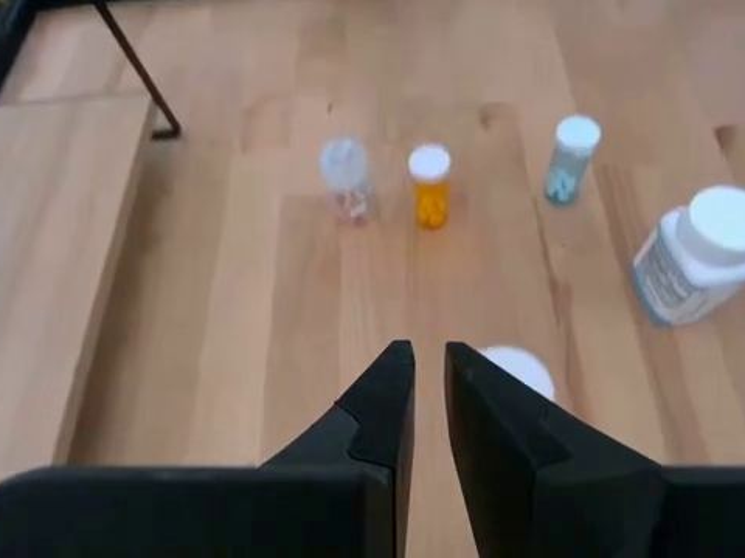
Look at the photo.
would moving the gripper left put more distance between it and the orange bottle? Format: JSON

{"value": true}

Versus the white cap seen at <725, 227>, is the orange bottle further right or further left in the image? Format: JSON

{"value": "left"}

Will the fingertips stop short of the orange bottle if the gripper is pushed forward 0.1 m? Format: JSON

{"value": true}

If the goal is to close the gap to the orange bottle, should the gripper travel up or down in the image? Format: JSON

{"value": "up"}

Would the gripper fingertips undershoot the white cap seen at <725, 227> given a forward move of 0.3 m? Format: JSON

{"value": false}

